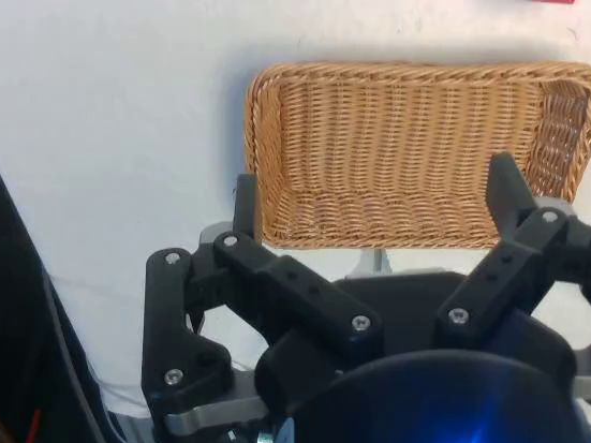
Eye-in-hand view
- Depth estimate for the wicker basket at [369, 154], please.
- ~0.623 meters.
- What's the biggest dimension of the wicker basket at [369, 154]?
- ~0.297 meters.
